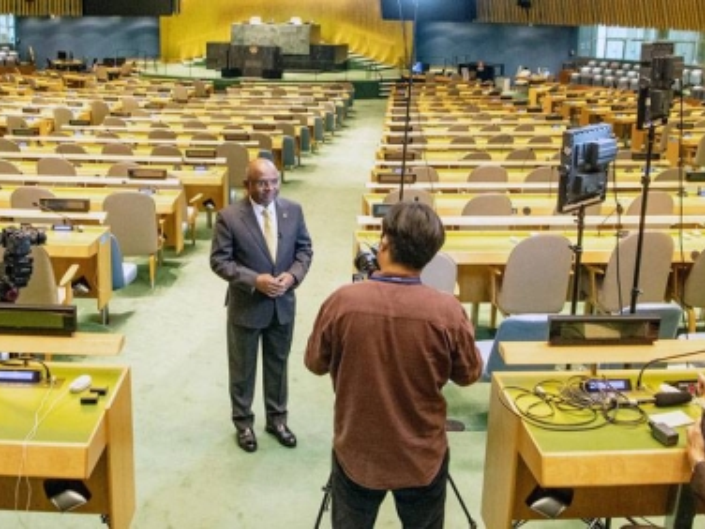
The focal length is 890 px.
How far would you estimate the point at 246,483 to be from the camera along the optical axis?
4199 mm

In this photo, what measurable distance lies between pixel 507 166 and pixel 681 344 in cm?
633

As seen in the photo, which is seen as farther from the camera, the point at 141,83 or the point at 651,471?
the point at 141,83

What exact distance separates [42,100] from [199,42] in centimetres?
1766

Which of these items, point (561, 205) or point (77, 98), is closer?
point (561, 205)

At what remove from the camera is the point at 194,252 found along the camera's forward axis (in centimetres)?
834

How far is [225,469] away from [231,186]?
665 cm

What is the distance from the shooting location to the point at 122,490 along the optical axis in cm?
324

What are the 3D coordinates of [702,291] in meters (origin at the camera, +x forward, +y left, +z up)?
(5.77, -2.21, -0.17)

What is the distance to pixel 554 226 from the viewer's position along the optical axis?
22.3ft

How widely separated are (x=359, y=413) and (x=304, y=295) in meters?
4.49

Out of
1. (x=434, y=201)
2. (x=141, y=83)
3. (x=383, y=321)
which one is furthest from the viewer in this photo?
(x=141, y=83)

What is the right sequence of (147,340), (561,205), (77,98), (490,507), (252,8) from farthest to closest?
(252,8), (77,98), (147,340), (561,205), (490,507)

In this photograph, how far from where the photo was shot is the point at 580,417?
3.14 meters

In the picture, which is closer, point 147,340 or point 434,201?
point 147,340

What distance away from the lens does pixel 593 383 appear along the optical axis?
11.0 ft

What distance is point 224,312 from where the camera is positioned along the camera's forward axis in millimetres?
6760

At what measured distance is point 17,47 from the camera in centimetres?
3099

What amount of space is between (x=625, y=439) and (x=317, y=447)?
6.47 feet

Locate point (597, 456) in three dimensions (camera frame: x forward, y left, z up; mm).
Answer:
(2854, -770, -607)

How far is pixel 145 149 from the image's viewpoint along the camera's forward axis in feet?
35.0

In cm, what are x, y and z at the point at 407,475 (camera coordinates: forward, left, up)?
(278, -17, -66)

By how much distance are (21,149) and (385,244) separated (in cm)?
845
